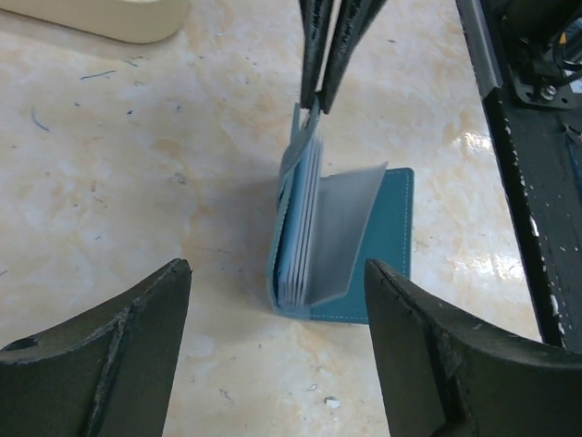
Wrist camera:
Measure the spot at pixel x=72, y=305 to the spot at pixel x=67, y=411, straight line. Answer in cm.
Somewhere around 18.3 cm.
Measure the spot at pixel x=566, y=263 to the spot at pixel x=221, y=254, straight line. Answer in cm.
Somewhere around 27.8 cm.
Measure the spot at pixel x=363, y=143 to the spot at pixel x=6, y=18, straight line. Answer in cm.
Somewhere around 28.2 cm.
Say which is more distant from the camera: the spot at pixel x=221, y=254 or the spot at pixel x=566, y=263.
That would be the spot at pixel x=566, y=263.
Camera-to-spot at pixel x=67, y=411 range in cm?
The camera is 6.3 cm from the spot at pixel x=67, y=411.
